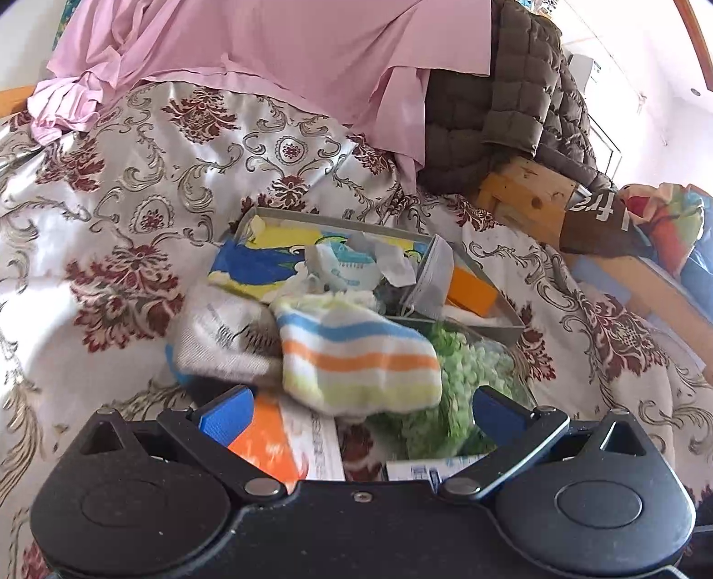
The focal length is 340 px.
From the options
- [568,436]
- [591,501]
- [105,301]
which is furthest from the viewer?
[105,301]

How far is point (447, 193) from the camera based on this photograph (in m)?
0.81

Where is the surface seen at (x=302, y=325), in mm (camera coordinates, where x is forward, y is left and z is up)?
(238, 38, -25)

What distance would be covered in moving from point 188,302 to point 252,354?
55 mm

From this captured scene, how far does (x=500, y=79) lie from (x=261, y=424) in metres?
0.87

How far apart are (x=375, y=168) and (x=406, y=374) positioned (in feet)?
1.84

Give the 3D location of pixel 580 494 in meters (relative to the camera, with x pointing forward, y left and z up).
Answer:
(0.047, -0.044, -0.040)

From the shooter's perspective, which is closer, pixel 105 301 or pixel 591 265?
pixel 105 301

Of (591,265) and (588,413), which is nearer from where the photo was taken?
(588,413)

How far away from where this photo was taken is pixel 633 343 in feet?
1.13

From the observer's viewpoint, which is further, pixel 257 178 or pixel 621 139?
pixel 621 139

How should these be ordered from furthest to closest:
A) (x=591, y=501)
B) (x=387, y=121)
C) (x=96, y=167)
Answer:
(x=387, y=121) > (x=96, y=167) > (x=591, y=501)

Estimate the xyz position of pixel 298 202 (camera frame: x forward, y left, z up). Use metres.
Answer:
(0.571, 0.099, 0.152)

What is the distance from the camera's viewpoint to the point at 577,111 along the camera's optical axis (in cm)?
75.4

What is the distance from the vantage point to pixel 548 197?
0.65 m

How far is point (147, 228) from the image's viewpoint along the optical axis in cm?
40.7

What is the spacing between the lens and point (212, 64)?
0.67m

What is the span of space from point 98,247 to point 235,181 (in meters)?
0.25

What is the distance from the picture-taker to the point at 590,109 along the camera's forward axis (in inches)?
48.74

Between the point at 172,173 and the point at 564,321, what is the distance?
2.066 ft

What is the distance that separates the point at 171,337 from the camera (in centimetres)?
26.7

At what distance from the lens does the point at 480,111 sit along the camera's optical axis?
73.9 cm

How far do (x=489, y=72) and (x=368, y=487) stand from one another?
90.3 centimetres
